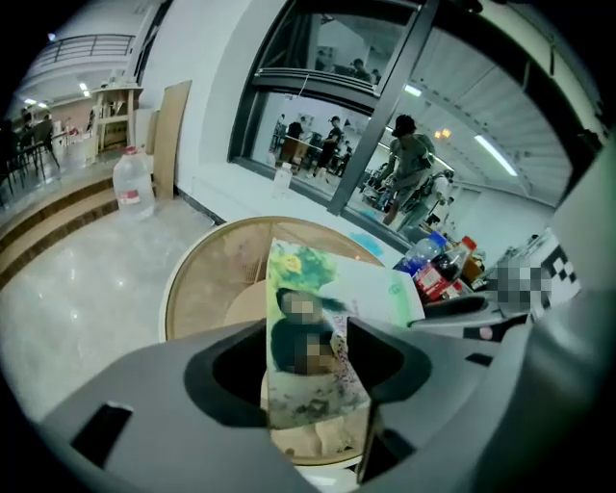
How far away does the spot at (359, 237) sit from the point where this was shot?
Answer:
0.697m
Looking at this photo, is the spot at (255, 153) farther from the camera than the spot at (353, 328)? Reply YES or NO.
Answer:
YES
Looking at this photo, is the spot at (184, 188) or the spot at (398, 244) farther from where the picture was taken?
Answer:
the spot at (184, 188)
I'd like the distance from the camera to the spot at (230, 248).
Answer:
0.370m
depth from camera for the spot at (252, 187)
Answer:
0.790m
